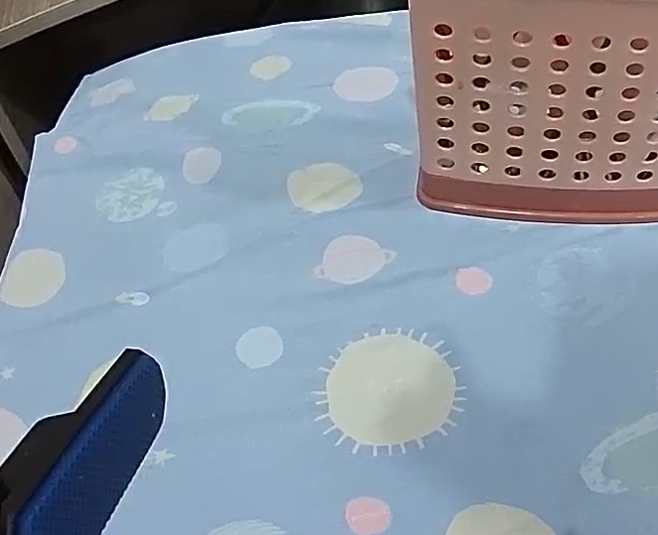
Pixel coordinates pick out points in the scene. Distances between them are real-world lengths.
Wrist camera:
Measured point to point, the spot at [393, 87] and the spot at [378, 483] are 29 centimetres apart.
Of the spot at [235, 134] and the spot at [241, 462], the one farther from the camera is the spot at [235, 134].
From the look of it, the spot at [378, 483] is 26 centimetres from the camera.
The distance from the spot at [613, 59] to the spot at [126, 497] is 31 centimetres.
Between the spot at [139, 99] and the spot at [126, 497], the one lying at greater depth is the spot at [139, 99].
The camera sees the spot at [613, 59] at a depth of 25 centimetres.
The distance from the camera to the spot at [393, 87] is 44 centimetres.
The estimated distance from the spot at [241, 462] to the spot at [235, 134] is 24 centimetres.
